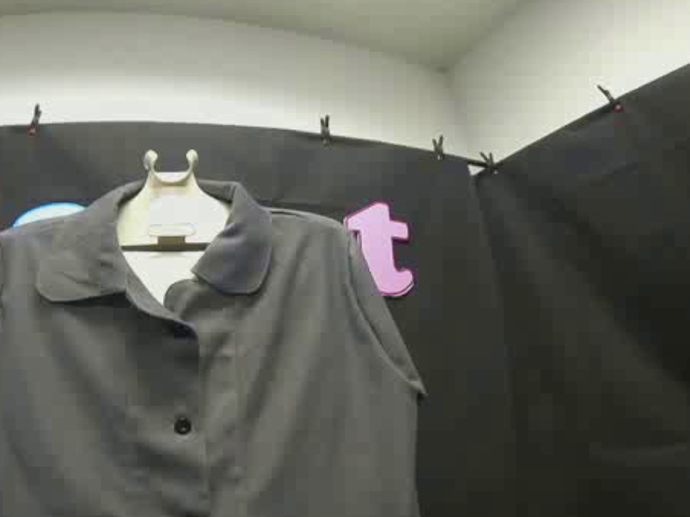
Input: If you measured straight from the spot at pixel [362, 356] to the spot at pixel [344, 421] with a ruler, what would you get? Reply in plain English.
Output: Roughly 7.6 cm in a straight line.
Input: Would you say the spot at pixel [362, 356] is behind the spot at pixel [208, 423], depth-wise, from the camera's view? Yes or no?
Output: Yes
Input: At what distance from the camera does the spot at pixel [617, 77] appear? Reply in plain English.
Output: 156.2 cm.
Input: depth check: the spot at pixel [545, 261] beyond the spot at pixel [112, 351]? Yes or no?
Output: Yes
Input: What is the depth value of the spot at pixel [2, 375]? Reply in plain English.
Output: I'd estimate 35.6 cm.
